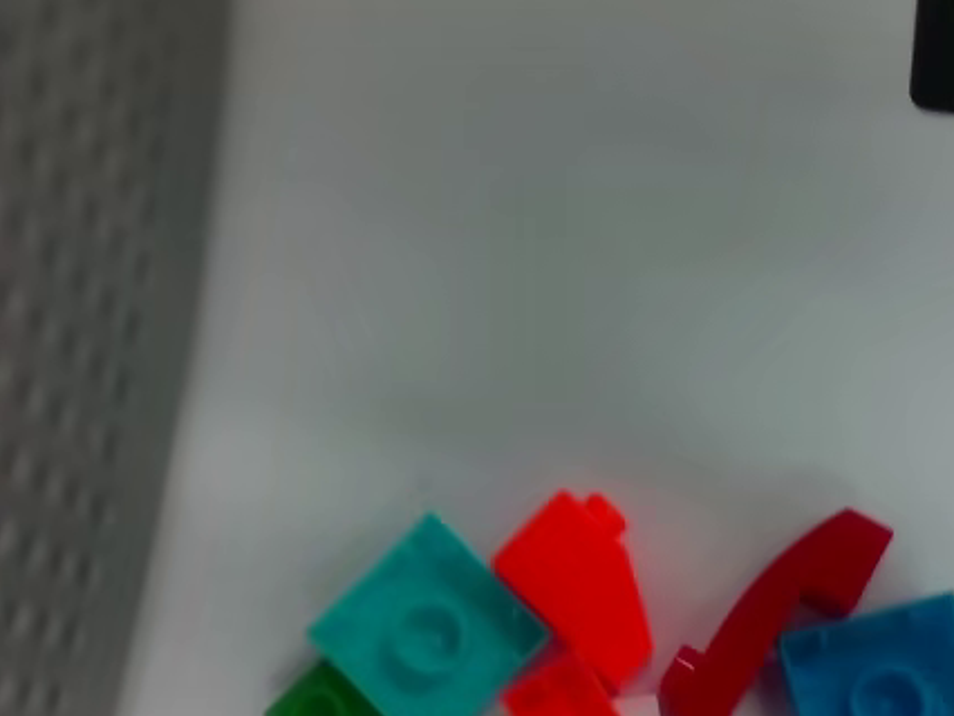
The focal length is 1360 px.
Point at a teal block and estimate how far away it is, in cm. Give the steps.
Pixel: (428, 634)
Endpoints: (367, 573), (492, 701)
Size in pixels = √((492 − 367)² + (701 − 573)²) = 179 px
True size ≈ 3.2 cm
Distance from the camera = focal length × true size / size in pixels = 1360 × 3.2 / 179 = 24.3 cm
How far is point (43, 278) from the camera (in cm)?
19.3
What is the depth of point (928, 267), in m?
0.26
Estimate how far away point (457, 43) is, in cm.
27.2
